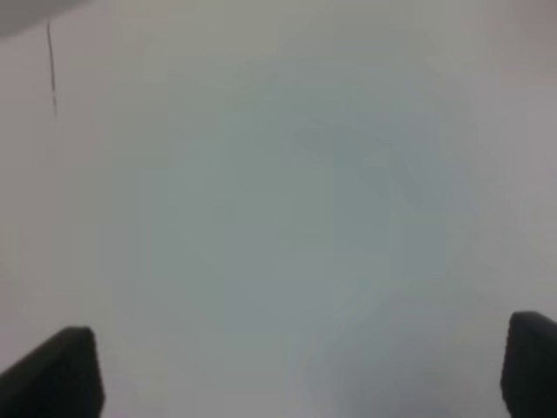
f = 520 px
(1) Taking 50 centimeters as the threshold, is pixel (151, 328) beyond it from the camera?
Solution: No.
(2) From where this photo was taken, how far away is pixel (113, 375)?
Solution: 36.3 centimeters.
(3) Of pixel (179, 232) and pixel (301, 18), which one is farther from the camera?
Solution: Pixel (301, 18).
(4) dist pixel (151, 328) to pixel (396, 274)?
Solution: 17.6 centimeters.
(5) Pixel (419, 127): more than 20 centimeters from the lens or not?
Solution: Yes.
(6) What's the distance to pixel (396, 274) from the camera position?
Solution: 35.5 centimeters.
